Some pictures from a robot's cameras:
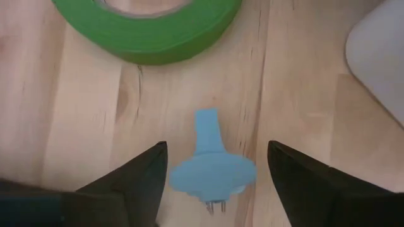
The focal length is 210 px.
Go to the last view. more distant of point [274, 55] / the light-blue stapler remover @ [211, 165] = Point [274, 55]
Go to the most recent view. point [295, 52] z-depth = 126 mm
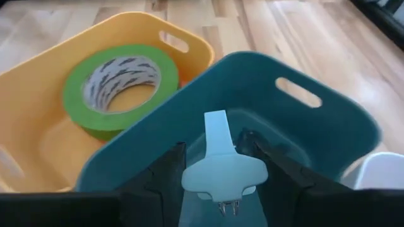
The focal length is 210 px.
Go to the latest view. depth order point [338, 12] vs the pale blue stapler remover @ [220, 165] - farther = Point [338, 12]
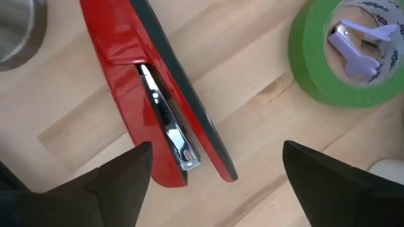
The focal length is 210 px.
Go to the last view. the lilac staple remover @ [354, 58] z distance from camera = 187 mm
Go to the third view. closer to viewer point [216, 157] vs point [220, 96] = Point [216, 157]
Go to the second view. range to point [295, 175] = 66 mm
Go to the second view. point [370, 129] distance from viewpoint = 155 mm
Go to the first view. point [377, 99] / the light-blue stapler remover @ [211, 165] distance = 113 mm
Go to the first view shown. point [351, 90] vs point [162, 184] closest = Point [162, 184]
